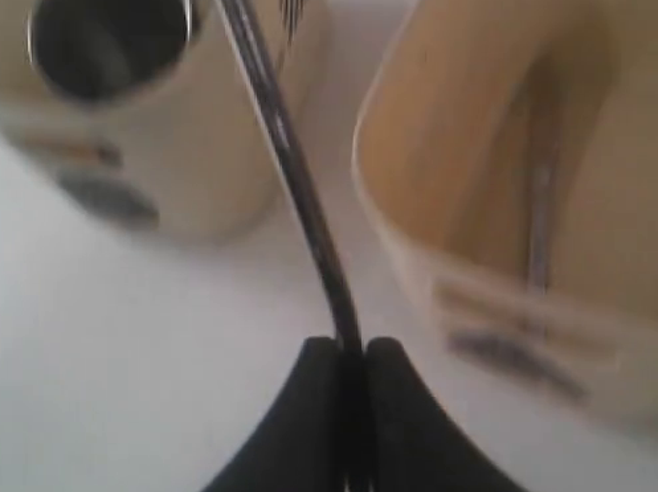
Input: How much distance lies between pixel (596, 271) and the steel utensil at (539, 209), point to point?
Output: Straight line: 56 millimetres.
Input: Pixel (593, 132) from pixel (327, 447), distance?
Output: They're about 431 millimetres apart.
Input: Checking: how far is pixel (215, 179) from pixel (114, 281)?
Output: roughly 136 millimetres
